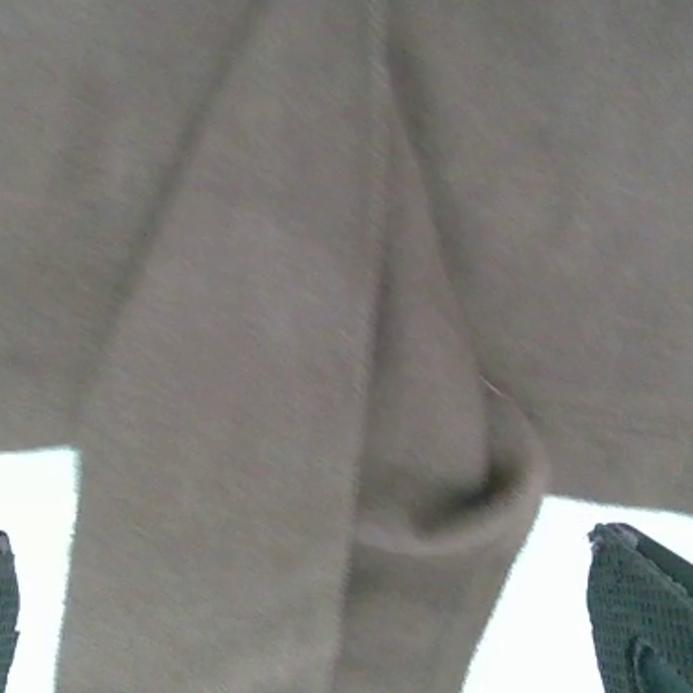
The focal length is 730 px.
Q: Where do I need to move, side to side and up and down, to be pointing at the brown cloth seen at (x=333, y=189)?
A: Right: 0.4 inches, up: 0.6 inches
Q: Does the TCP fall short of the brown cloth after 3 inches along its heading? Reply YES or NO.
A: YES
